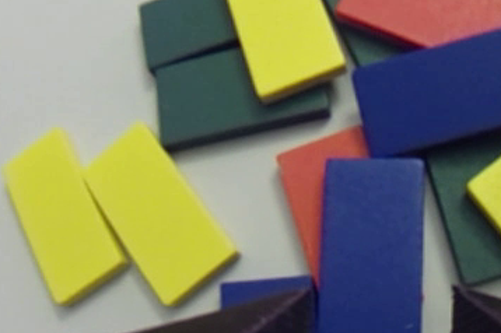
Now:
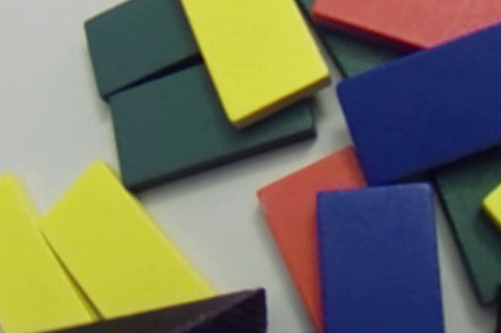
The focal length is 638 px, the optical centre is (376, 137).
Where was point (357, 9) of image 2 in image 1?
[373, 11]
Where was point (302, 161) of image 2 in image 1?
[317, 134]
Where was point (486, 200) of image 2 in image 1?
[469, 183]
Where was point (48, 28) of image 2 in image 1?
[104, 8]
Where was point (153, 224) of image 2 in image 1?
[184, 180]
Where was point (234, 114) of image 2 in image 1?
[262, 91]
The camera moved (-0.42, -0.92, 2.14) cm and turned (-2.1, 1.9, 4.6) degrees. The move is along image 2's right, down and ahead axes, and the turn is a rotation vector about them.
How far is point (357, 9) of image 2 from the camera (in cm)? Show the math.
In image 1: (373, 11)
Lens distortion: small
With the camera's turn undone = (373, 11) rotated by (2.1, -1.9, -4.6) degrees = (341, -12)
Parallax in y = -12 − 9 = -21 px
Pixels from centre = -12 − 137 = -149 px
Depth = (focal length × move down − pixels from centre × move ahead) / parallax = (638 × (-0.92) − (-149) × 2.14) / (-21) = (-586.96 − (-318.86)) / (-21) = -268.1 / (-21) = 12.8 cm
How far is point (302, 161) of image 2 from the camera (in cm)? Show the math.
In image 1: (317, 134)
Lens distortion: small
With the camera's turn undone = (317, 134) rotated by (2.1, -1.9, -4.6) degrees = (295, 116)
Parallax in y = 116 − 161 = -45 px
Pixels from centre = 116 − 137 = -21 px
Depth = (focal length × move down − pixels from centre × move ahead) / parallax = (638 × (-0.92) − (-21) × 2.14) / (-45) = (-586.96 − (-44.94)) / (-45) = -542.02 / (-45) = 12.0 cm
